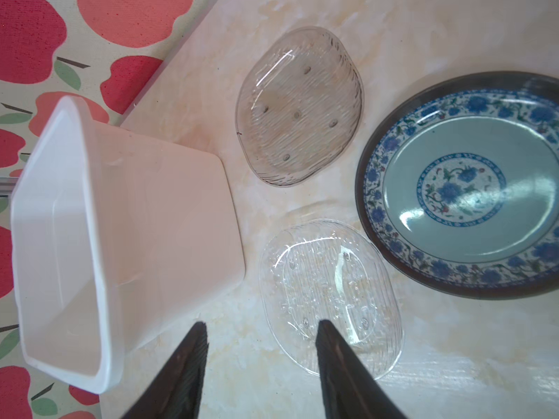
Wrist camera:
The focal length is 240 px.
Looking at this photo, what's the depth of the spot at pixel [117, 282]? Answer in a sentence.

The estimated depth of the spot at pixel [117, 282] from the camera is 166mm.

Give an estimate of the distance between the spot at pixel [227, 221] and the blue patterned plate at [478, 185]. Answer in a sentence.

The 3D distance between the spot at pixel [227, 221] and the blue patterned plate at [478, 185] comes to 249mm.

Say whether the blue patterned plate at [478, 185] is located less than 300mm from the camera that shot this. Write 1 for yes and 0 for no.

1

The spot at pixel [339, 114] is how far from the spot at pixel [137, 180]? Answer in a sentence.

The spot at pixel [339, 114] lies at a distance from the spot at pixel [137, 180] of about 208mm.

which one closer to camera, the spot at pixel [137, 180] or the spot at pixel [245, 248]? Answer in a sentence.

Of the spot at pixel [137, 180] and the spot at pixel [245, 248], the one in front from the camera's view is the spot at pixel [137, 180].

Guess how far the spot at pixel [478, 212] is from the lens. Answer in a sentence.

In this image, the depth of the spot at pixel [478, 212] is roughly 194mm.

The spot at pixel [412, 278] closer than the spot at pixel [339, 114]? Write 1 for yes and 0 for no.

1

